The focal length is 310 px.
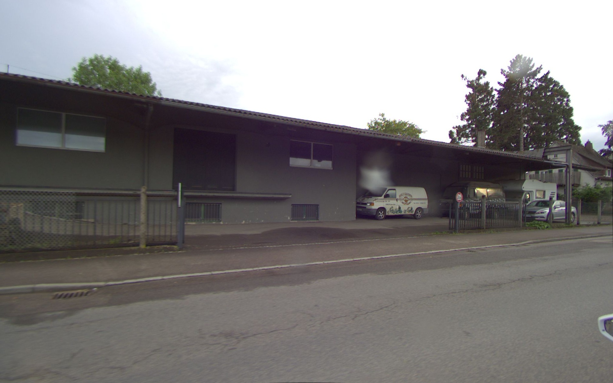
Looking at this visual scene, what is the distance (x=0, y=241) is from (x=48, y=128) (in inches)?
226

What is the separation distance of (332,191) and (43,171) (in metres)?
12.0

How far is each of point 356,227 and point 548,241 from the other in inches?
284

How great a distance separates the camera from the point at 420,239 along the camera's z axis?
11.2 metres

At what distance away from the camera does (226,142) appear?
14.3 metres

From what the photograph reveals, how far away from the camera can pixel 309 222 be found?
46.7ft

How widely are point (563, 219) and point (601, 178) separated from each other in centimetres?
3368

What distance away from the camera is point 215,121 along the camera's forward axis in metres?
13.8

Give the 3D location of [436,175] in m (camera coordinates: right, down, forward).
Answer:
(9.31, -1.31, 22.88)

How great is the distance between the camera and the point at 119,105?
12.2 m

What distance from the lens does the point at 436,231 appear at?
43.9 feet

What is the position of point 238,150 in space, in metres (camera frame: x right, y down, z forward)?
(-3.20, -1.91, 14.33)

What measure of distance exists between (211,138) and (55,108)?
5.49 m

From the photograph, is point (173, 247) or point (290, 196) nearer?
point (173, 247)

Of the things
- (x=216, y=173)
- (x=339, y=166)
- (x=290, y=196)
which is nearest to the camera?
(x=216, y=173)

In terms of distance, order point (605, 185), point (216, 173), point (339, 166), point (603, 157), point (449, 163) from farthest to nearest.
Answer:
point (603, 157) > point (605, 185) > point (449, 163) > point (339, 166) > point (216, 173)

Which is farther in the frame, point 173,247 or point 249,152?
point 249,152

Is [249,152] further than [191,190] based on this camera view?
Yes

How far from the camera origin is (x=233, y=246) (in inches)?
350

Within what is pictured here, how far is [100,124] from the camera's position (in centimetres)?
1194

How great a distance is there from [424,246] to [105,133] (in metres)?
12.2

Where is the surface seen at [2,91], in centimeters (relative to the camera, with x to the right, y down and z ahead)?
(-1026, -328, 1051)

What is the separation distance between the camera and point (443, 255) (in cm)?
886
